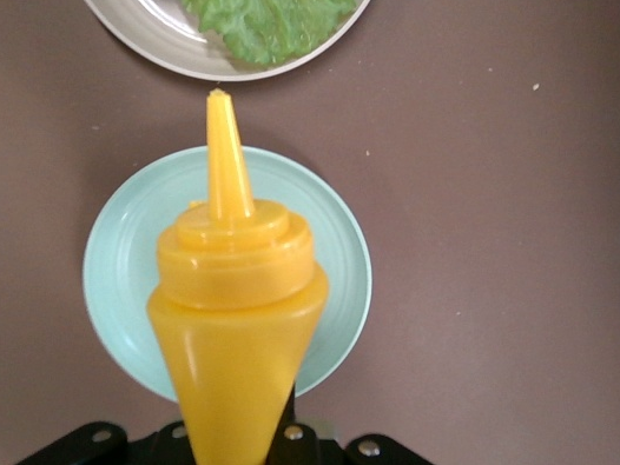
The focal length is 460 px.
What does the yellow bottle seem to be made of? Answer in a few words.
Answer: Plastic
Not the pixel distance, the real one: how far is the beige plate located at (116, 2) from the spot at (191, 183), in cm? Number only.
Answer: 11.8
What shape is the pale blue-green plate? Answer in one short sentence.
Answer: The plate is round.
What is the distance between the camera and the yellow squeeze bottle located at (235, 316), in cm? Number only.
Answer: 10.1
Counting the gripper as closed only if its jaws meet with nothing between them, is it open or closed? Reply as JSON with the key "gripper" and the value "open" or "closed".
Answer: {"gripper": "open"}
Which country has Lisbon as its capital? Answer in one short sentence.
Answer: Lisbon is the capital of Portugal.
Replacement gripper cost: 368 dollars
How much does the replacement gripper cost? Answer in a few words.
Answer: 368 dollars
